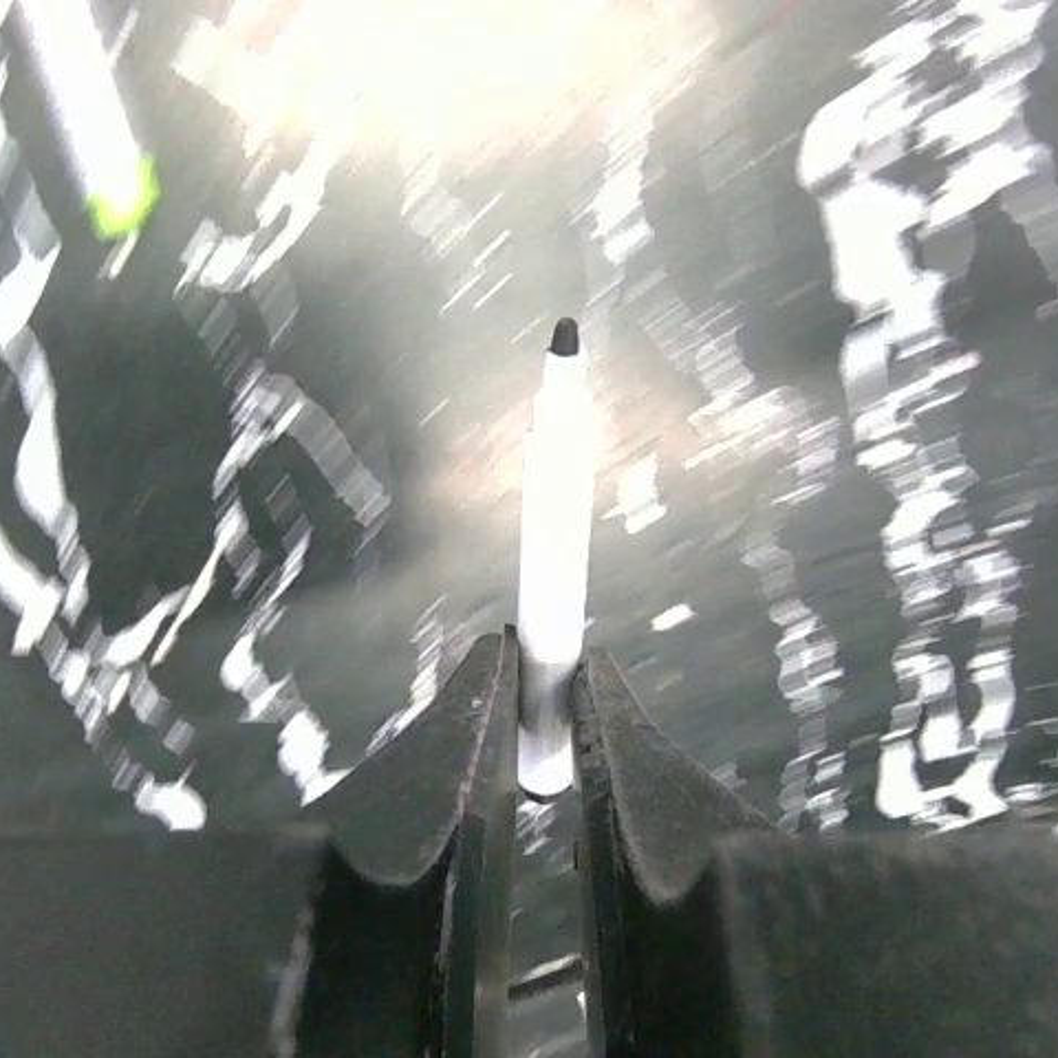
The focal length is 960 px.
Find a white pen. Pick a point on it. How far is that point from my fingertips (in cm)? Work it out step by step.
Where the fingertips would meet: at (545, 658), depth ≈ 14.9 cm
White pen: at (111, 166), depth ≈ 18.1 cm
Forward = object depth − fingertip depth = 18.1 − 14.9 = 3.2 cm
Right of the fingertips ≈ -8.4 cm
Down from the fingertips ≈ -9.0 cm
Total distance = √(forward² + right² + down²) = √(3.2² + (-8.4)² + (-9.0)²) = 12.7 cm
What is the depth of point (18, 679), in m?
0.210
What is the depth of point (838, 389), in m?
0.243
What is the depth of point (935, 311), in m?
0.244
